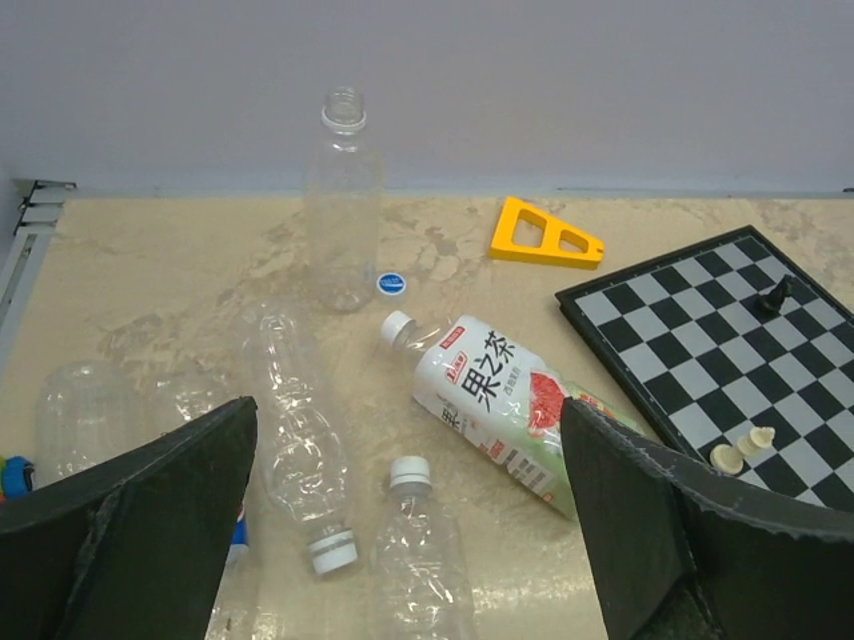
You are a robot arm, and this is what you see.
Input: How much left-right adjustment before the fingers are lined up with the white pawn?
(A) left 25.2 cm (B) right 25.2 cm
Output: B
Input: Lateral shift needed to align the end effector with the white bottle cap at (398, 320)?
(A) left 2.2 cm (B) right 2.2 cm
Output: A
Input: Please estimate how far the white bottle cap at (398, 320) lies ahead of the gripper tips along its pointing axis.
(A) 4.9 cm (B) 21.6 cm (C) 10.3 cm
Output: B
